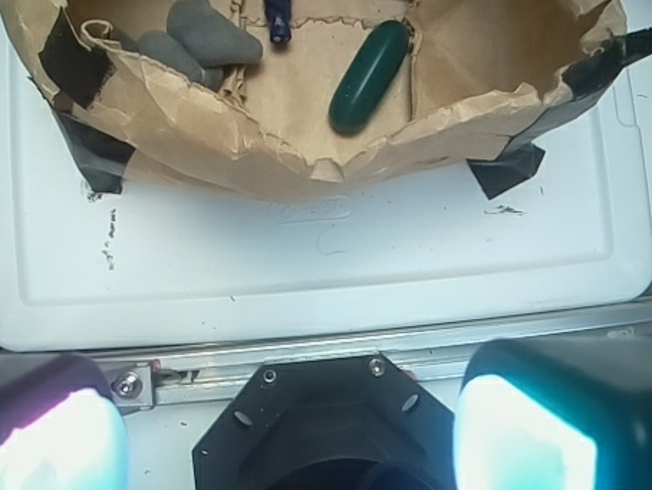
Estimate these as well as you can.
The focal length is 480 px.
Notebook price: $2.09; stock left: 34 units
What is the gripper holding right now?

The gripper isn't holding anything.

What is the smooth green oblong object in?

It is inside a brown paper container with crinkled edges.

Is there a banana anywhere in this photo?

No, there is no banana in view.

Depth estimate for the white lid at pixel (x=308, y=263), please. Give it in inches. Number only.

11.1

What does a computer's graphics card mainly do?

It produces the images that are shown on the screen.

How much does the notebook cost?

The notebook costs $2.09.

